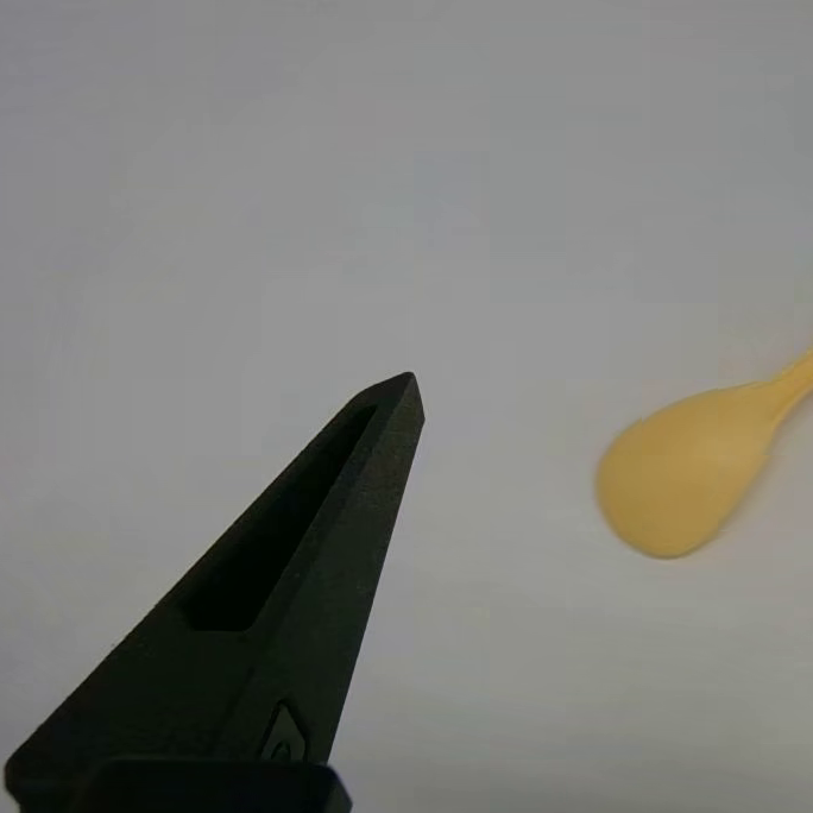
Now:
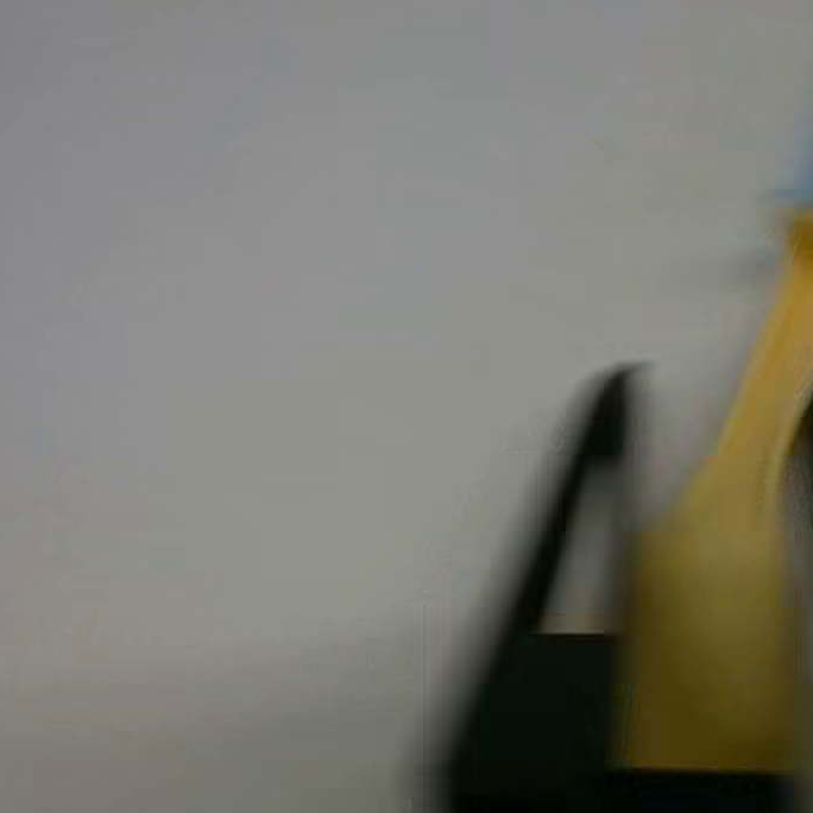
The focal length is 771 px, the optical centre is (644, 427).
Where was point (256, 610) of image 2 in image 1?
[460, 445]
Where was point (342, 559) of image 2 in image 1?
[514, 430]
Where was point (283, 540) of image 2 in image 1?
[485, 411]
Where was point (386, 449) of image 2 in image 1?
[555, 377]
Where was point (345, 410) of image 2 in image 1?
[538, 350]
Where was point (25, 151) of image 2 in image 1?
[398, 158]
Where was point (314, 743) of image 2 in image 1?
[472, 523]
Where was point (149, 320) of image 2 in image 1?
[442, 271]
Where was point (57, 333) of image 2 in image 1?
[390, 266]
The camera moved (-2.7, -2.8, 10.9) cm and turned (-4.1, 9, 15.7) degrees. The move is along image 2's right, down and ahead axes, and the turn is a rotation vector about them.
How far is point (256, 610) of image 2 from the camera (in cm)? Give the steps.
Same point in image 1: (460, 445)
Lens distortion: small
With the camera's turn undone = (460, 445) rotated by (4.1, -9, -15.7) degrees = (333, 459)
Parallax in y = 459 - 610 = -151 px
Pixels from centre = 459 - 427 = 32 px
Depth = (focal length × move down - pixels from centre × move ahead) / parallax = (771 × (-2.8) - 32 × 10.9) / (-151) = (-2158.8 - 348.8) / (-151) = -2507.6 / (-151) = 16.6 cm
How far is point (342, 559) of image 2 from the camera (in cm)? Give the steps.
Same point in image 1: (514, 430)
Lens distortion: small
With the camera's turn undone = (514, 430) rotated by (4.1, -9, -15.7) degrees = (385, 428)
Parallax in y = 428 - 559 = -131 px
Pixels from centre = 428 - 427 = 1 px
Depth = (focal length × move down - pixels from centre × move ahead) / parallax = (771 × (-2.8) - 1 × 10.9) / (-131) = (-2158.8 - 10.9) / (-131) = -2169.7 / (-131) = 16.6 cm
